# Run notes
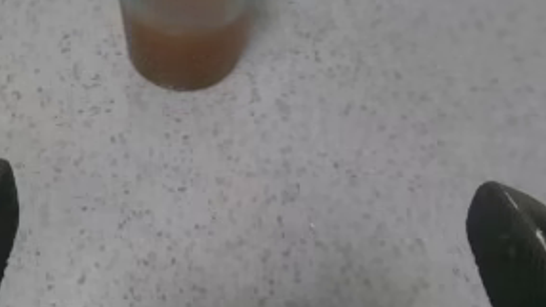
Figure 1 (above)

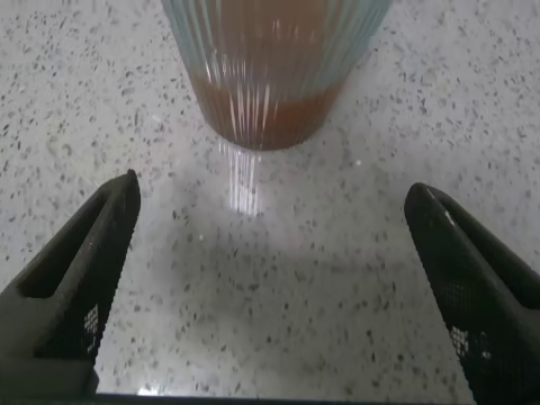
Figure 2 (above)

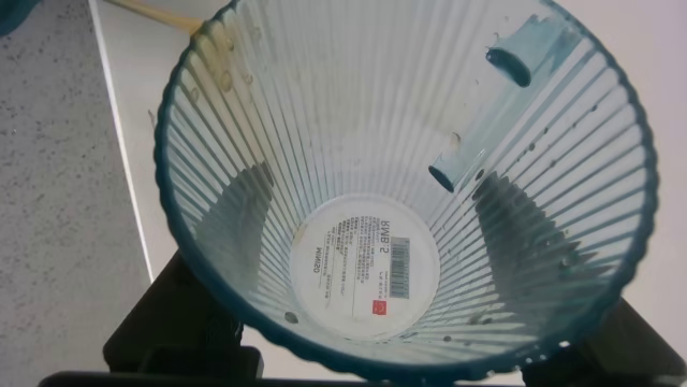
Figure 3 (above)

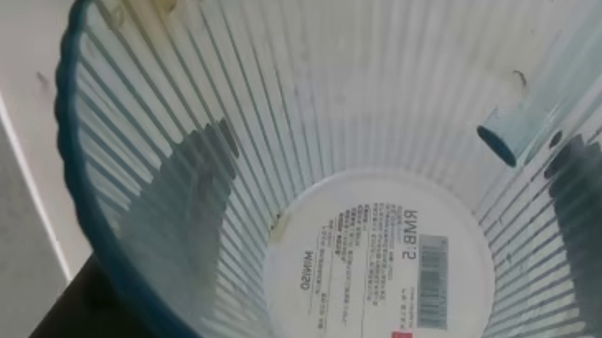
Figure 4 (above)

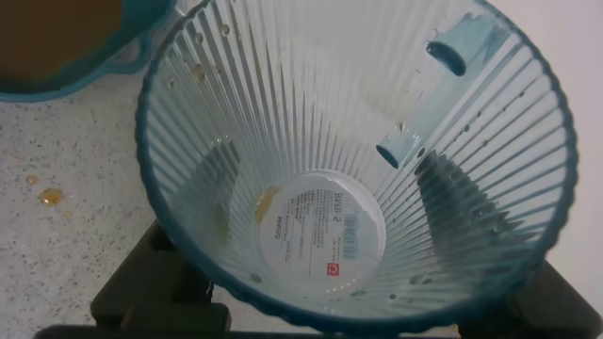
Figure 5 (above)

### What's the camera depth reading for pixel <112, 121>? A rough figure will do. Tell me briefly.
Its depth is about 31 centimeters.

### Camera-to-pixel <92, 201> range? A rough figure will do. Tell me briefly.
Roughly 30 centimeters from the viewpoint.

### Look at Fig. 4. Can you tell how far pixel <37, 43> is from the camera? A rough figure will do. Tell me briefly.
32 centimeters from the camera.

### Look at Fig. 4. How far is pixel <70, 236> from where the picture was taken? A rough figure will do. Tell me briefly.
The camera is 46 centimeters from pixel <70, 236>.

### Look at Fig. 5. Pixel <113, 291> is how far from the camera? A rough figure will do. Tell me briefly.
Close to 7 centimeters.

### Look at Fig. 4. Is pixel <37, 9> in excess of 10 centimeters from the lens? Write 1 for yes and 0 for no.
1

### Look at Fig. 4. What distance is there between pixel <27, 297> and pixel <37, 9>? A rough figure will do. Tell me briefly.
The distance is about 25 centimeters.

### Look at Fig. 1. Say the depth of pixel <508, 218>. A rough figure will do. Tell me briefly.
It's roughly 12 centimeters from the lens.

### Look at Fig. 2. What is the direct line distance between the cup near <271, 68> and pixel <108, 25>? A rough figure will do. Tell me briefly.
14 centimeters or so.

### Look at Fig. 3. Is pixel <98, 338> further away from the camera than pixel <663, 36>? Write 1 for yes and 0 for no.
1

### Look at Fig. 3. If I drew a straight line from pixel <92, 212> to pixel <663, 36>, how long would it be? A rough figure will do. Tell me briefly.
They're about 48 centimeters apart.

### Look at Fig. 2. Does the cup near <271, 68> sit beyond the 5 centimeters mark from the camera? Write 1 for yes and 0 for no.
1

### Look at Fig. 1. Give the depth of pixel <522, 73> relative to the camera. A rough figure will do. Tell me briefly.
I'd say 43 centimeters.

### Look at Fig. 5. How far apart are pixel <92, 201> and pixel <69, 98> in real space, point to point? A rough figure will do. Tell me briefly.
About 10 centimeters, straight-line.

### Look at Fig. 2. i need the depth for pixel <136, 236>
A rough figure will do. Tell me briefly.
Approximately 17 centimeters.

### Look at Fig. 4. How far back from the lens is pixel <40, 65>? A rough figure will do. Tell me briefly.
33 centimeters.

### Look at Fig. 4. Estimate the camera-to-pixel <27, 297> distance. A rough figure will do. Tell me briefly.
45 centimeters, roughly.

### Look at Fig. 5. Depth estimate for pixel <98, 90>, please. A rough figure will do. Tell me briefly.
31 centimeters, roughly.

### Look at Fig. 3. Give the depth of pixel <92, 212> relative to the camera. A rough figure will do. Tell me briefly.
The depth is 34 centimeters.

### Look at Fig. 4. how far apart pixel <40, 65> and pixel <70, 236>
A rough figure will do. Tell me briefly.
About 18 centimeters apart.

